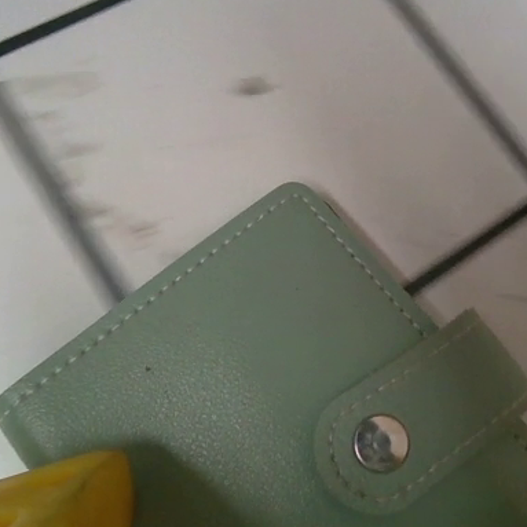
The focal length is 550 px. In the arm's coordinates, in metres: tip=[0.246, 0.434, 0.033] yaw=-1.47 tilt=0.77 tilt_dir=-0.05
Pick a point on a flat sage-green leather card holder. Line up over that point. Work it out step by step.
Flat sage-green leather card holder: pixel (242, 396)
Going straight down, the gripper lands at: (321, 474)
Gap right in the picture: about -0.016 m
Gap up in the picture: about 0.015 m
Picture right, in the arm's axes = (cos(yaw), sin(yaw)) = (cos(-1.47), sin(-1.47)) = (0.101, -0.995)
Picture up, in the arm's axes = (-sin(yaw), cos(yaw)) = (0.995, 0.101)
Move = gap right * picture right + gap up * picture up = -0.016 * (0.101, -0.995) + 0.015 * (0.995, 0.101) = (0.013, 0.017) m
Target = tip + move = (0.246, 0.434) + (0.013, 0.017) = (0.259, 0.451) m
Distance to move = sqrt(0.013^2 + 0.017^2) = 0.021 m
Lined up already (within 0.02 m)? 0.021 >= 0.02, so no
